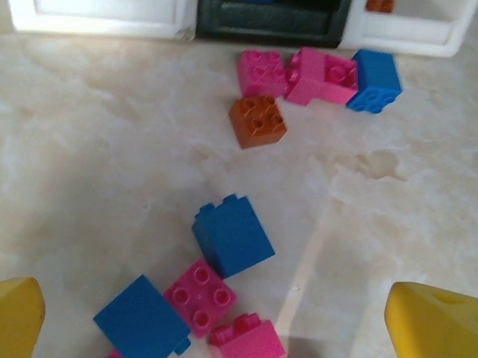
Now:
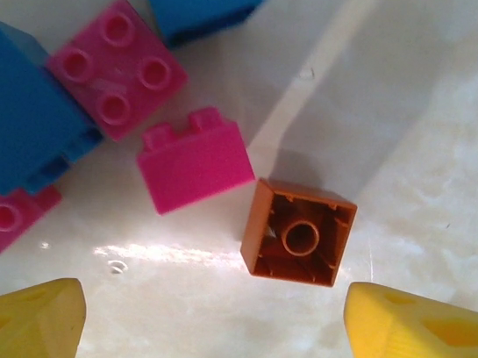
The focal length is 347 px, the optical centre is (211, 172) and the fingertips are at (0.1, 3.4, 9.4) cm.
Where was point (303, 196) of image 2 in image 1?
out of view
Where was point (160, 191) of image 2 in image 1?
out of view
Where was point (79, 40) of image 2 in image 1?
[180, 282]
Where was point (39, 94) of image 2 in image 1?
[168, 314]
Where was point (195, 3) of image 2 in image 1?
[242, 261]
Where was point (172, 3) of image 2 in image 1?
[232, 261]
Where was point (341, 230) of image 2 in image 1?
out of view
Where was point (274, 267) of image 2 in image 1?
out of view
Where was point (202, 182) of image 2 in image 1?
out of view
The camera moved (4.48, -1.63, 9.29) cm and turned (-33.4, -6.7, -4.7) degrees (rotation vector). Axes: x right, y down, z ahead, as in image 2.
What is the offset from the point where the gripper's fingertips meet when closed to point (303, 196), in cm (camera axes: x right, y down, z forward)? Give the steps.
Match in image 1: out of view, so can't triangulate
Estimated depth ≈ 11.6 cm
Right of the camera = (x − centre x) × depth ÷ focal length = (303 − 211) × 11.6 ÷ 347 = 3.1 cm
Down from the camera = (y − centre y) × depth ÷ focal length = (196 − 172) × 11.6 ÷ 347 = 0.8 cm
Offset = (right, down, depth) − fingertips = (3.1, 0.8, 11.6) − (0.1, 3.4, 9.4) = (3.0, -2.6, 2.2) cm
Between the fingers? no
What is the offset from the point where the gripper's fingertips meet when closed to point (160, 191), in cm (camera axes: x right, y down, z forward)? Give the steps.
Match in image 1: out of view, so can't triangulate
Estimated depth ≈ 10.1 cm
Right of the camera = (x − centre x) × depth ÷ focal length = (160 − 211) × 10.1 ÷ 347 = -1.5 cm
Down from the camera = (y − centre y) × depth ÷ focal length = (191 − 172) × 10.1 ÷ 347 = 0.6 cm
Offset = (right, down, depth) − fingertips = (-1.5, 0.6, 10.1) − (0.1, 3.4, 9.4) = (-1.6, -2.8, 0.7) cm
Between the fingers? no
